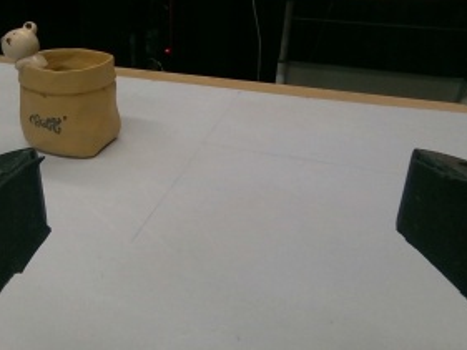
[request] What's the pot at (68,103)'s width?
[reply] 7.7 centimetres.
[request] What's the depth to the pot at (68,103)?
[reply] 28.0 centimetres.
